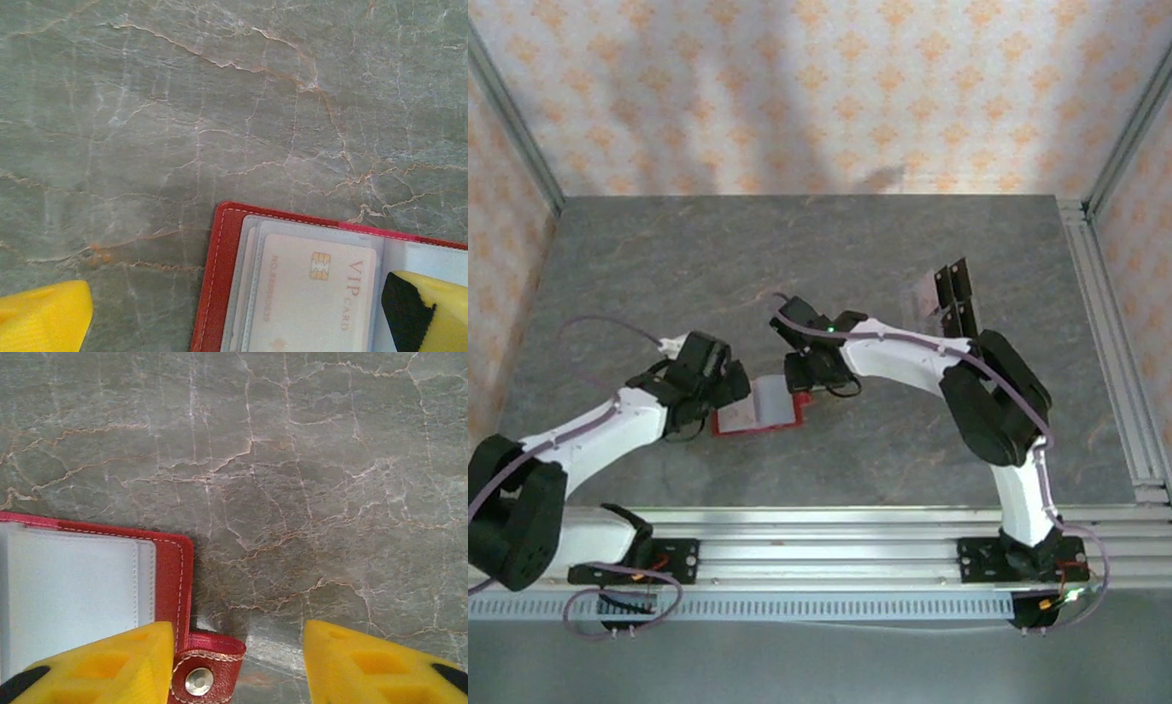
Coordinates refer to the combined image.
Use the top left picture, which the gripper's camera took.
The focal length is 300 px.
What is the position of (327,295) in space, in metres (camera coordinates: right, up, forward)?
(0.042, -0.054, 0.134)

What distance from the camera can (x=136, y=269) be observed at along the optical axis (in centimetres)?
12.6

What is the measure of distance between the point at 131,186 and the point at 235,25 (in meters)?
0.089

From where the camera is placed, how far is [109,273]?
124 millimetres

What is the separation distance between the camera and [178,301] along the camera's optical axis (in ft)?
0.419

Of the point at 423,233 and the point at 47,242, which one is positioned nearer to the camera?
the point at 47,242

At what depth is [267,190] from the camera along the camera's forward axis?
0.139 metres

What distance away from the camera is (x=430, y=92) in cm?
16.0

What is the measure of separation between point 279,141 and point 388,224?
7.0 cm

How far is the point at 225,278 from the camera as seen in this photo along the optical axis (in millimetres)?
132

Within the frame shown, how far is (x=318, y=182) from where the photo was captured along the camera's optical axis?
144 millimetres

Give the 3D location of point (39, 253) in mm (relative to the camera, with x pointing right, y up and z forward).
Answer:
(-79, -32, 119)

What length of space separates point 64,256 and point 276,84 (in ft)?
0.397

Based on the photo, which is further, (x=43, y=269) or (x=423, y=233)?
(x=423, y=233)

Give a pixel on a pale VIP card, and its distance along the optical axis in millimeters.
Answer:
(311, 297), 132 millimeters

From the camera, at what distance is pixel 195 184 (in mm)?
133

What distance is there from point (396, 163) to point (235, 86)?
0.091m
